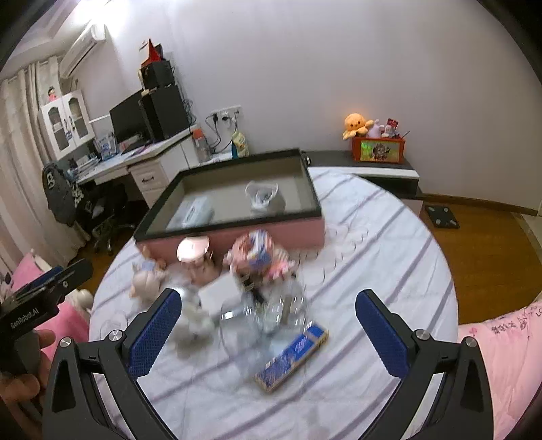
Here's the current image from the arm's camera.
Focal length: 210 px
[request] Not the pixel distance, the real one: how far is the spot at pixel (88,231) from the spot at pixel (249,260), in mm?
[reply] 2089
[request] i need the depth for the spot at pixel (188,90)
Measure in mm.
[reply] 1219
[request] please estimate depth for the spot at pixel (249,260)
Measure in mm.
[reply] 223
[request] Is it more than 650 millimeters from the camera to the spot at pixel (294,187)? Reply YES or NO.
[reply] NO
